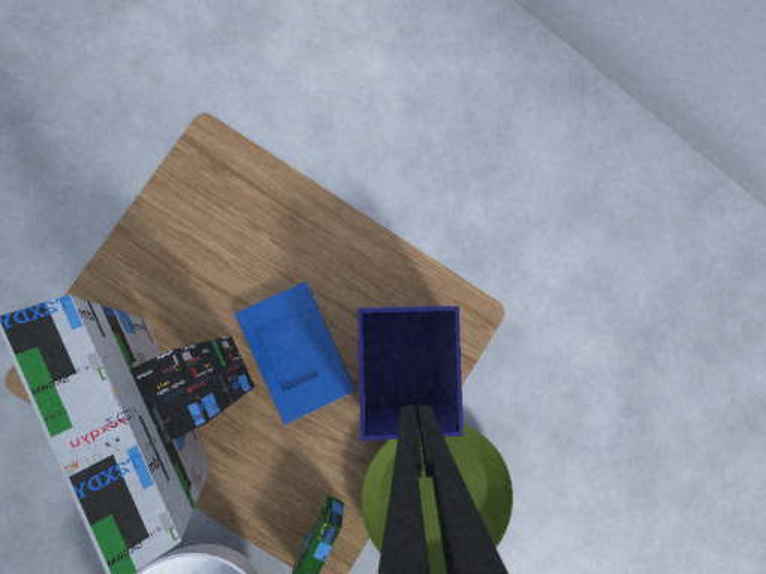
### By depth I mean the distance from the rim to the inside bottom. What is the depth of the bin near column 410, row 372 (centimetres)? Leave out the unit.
7.0

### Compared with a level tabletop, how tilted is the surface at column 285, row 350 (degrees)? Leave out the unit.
0

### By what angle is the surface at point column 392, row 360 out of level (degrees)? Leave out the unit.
0

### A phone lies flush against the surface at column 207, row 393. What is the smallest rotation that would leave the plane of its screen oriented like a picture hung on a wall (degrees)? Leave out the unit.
0

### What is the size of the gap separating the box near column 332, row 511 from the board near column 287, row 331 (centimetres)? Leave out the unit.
9.0

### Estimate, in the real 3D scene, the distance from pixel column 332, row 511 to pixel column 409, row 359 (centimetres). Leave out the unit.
17.1

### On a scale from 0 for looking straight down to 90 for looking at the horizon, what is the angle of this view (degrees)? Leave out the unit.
4

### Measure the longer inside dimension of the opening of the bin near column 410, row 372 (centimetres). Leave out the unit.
10.7

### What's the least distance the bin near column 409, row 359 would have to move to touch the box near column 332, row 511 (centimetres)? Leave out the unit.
9.6

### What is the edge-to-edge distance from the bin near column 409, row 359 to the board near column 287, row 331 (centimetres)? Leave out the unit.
0.6

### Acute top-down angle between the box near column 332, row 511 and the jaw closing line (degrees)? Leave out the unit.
63

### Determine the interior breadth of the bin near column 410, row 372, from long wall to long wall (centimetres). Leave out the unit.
8.3

